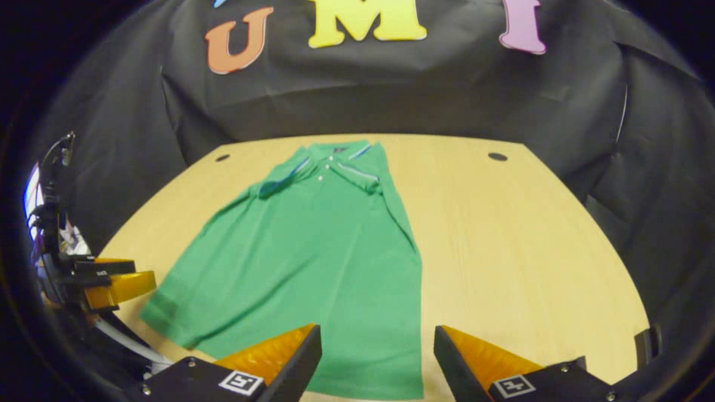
Prompt: Could you figure out which of the spot at (x=290, y=378) and the spot at (x=403, y=260) is farther away?
Response: spot at (x=403, y=260)

Prompt: distance from the shirt at (x=320, y=263) to the spot at (x=451, y=226)? I need it in centimetres. Leave out the unit.
Response: 19.3

Prompt: Is the distance from the camera to the table at (x=522, y=263) greater than the distance to the spot at (x=451, y=226)? True or false?
Response: false

Prompt: What is the distance between the camera and the shirt at (x=320, y=263)? I need it in centimetres. Leave out the unit.
Response: 29.6

Prompt: distance camera the spot at (x=518, y=313)
I need it in centimetres. Leave out the unit.
Response: 19.1

